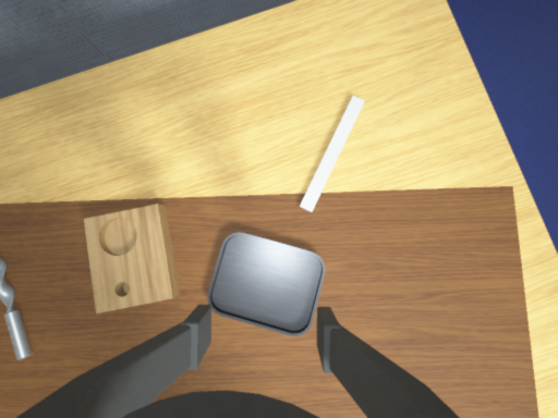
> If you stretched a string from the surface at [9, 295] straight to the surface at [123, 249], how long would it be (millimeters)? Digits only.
120
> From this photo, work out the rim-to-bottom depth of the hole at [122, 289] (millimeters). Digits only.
14
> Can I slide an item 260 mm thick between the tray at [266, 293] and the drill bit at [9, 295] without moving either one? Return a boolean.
false
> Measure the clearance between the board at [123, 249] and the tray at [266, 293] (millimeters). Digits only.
30
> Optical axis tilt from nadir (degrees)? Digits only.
6
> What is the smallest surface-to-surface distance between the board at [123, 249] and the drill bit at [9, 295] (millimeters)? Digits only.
79
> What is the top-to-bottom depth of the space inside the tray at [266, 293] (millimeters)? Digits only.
9
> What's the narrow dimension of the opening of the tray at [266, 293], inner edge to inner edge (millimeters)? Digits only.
75
